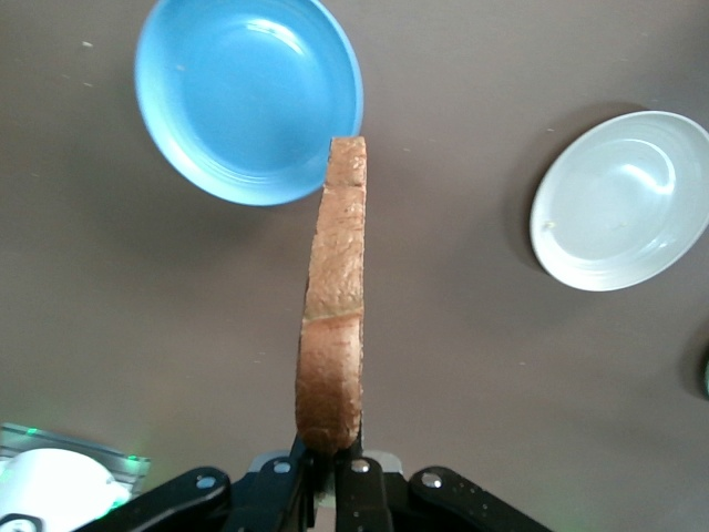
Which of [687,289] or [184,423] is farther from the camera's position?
[184,423]

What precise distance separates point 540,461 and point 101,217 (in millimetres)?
700

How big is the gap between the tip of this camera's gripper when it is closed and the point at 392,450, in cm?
52.6

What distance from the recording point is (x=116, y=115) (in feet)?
1.33

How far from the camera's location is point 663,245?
48.9 centimetres

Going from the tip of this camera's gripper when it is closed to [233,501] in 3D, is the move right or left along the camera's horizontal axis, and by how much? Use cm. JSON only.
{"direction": "left", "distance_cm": 2.2}

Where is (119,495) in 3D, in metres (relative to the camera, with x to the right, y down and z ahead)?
(-0.350, 0.330, 0.622)

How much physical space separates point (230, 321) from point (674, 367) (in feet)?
1.98

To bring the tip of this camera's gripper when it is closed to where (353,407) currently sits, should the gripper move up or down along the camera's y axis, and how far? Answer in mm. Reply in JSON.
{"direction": "up", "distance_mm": 23}

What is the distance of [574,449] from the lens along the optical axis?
664mm

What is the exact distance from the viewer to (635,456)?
2.227 feet

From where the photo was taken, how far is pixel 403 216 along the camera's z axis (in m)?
0.47

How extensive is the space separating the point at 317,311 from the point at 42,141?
432mm

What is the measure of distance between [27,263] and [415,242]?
43.3 cm

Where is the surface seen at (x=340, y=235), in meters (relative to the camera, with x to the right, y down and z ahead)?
(-0.006, -0.012, 0.147)

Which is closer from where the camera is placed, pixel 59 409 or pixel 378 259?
pixel 378 259

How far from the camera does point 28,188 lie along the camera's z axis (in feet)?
1.43

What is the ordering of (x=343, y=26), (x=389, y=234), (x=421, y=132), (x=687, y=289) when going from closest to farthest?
(x=343, y=26), (x=421, y=132), (x=389, y=234), (x=687, y=289)

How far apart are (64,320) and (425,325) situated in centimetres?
43.7

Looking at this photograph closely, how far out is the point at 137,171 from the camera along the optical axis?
43.2 centimetres

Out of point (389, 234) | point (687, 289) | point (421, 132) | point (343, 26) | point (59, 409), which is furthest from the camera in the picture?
point (59, 409)

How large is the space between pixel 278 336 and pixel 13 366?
336 mm

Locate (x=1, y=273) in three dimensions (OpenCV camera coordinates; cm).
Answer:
(-39.9, 0.3, 47.6)

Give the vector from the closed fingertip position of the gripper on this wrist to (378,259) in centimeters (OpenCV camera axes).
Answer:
(3.3, -7.4, 32.9)

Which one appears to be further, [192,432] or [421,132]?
[192,432]

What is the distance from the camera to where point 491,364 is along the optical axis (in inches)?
22.60

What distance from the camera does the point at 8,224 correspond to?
1.476 feet
